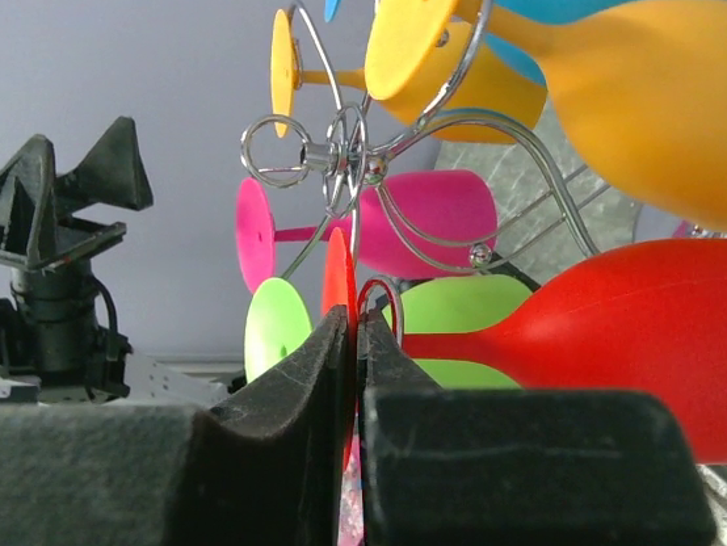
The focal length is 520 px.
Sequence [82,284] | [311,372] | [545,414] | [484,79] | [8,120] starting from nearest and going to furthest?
[545,414], [311,372], [484,79], [82,284], [8,120]

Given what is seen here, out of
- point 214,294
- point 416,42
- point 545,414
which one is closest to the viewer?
point 545,414

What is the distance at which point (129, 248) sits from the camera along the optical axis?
71.8 cm

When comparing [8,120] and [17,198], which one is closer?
[17,198]

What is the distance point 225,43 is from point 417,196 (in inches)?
16.94

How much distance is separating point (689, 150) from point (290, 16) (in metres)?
0.222

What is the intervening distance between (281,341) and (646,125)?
18.3cm

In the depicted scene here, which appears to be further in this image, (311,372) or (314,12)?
(314,12)

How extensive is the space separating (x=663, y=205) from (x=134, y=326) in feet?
2.446

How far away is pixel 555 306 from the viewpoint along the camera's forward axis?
16.7 cm

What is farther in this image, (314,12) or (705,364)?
(314,12)

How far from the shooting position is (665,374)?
152mm

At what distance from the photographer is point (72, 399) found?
0.473 meters

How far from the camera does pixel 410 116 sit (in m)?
0.332

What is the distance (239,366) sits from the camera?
0.825m

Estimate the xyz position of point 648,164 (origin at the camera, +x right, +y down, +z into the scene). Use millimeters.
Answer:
(104, -39, 182)

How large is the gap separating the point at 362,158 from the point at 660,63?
12.0cm

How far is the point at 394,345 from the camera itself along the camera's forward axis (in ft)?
0.361

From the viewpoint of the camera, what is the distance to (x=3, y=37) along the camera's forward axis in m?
0.565

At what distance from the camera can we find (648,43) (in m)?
0.165

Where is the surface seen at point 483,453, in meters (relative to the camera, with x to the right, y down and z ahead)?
(0.007, 0.011, 0.032)

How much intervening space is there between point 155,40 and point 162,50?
1.3cm

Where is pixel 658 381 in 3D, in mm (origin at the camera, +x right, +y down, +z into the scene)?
(88, 32, 152)
